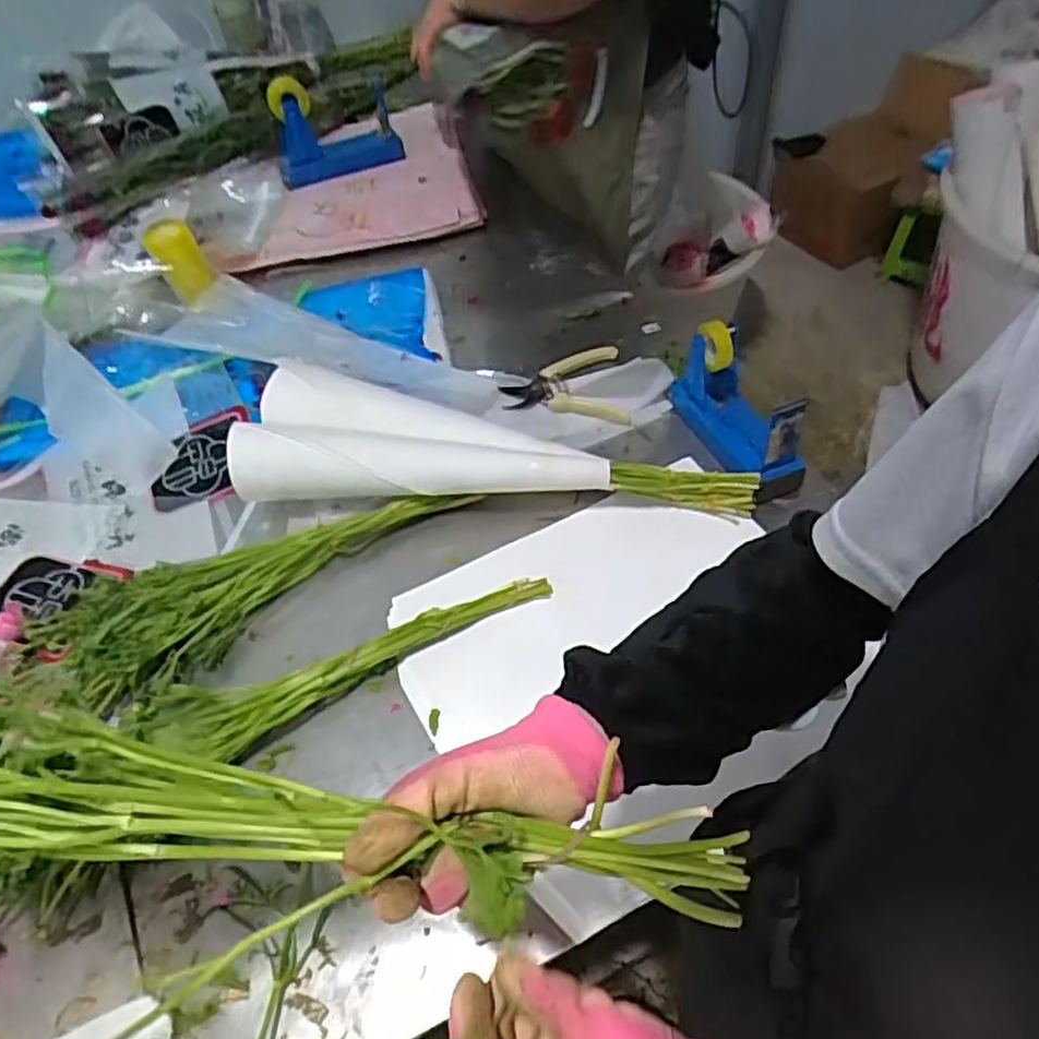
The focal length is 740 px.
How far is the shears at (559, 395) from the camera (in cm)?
94.3
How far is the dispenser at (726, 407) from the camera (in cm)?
83.9
